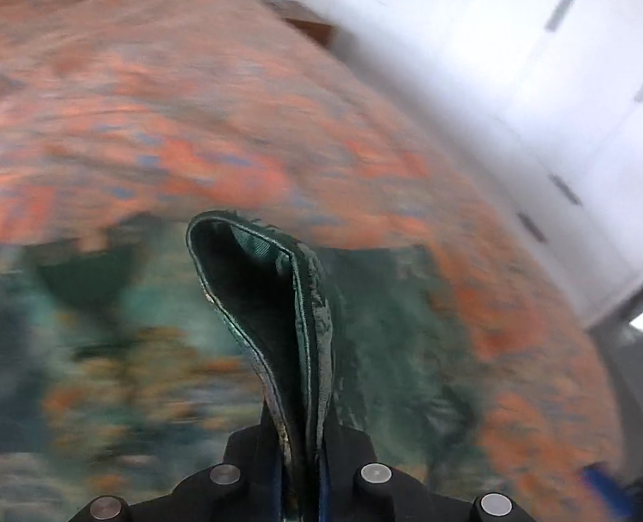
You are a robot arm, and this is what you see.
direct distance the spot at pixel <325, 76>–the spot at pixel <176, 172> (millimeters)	519
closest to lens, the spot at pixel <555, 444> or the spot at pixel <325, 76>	spot at pixel <555, 444>
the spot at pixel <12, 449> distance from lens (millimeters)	196
